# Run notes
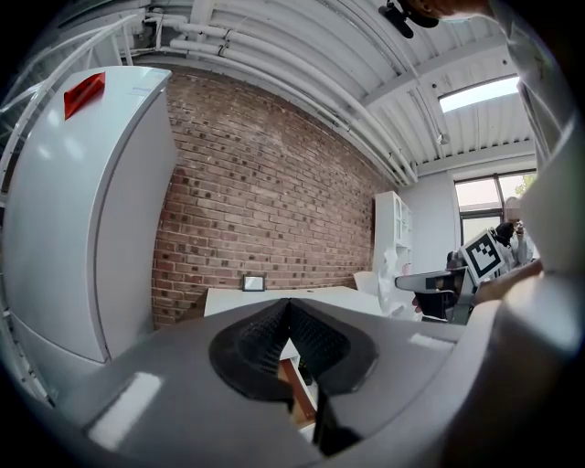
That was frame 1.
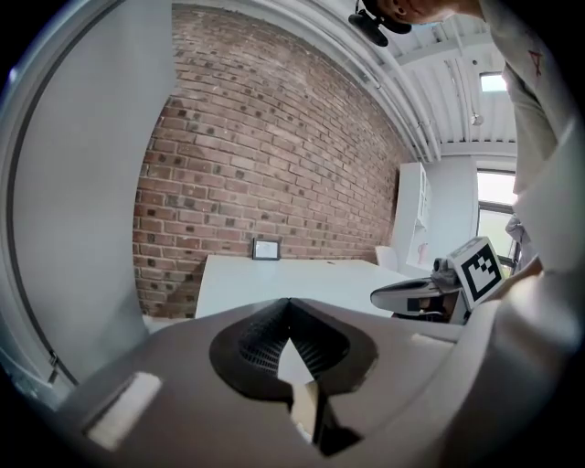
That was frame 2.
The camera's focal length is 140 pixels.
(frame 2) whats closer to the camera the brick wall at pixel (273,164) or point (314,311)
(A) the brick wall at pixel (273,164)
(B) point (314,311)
B
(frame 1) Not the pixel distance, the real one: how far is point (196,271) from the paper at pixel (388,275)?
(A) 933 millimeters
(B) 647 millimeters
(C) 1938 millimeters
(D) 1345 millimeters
A
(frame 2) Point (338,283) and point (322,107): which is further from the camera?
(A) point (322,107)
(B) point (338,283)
A
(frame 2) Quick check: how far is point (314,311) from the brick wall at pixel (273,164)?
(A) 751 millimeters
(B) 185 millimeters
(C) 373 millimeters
A
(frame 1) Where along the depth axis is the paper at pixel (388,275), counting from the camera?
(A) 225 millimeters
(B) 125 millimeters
A
